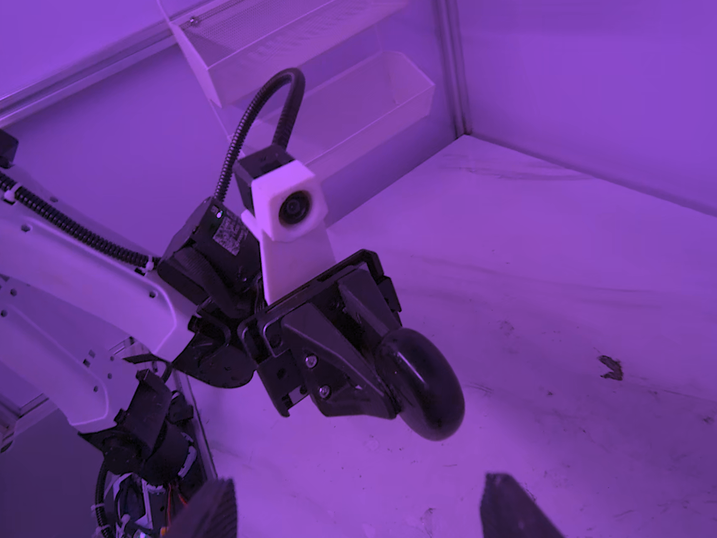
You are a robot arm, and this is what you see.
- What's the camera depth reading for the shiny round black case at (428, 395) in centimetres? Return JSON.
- {"value_cm": 17.3}
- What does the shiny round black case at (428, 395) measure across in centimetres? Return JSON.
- {"value_cm": 2.6}
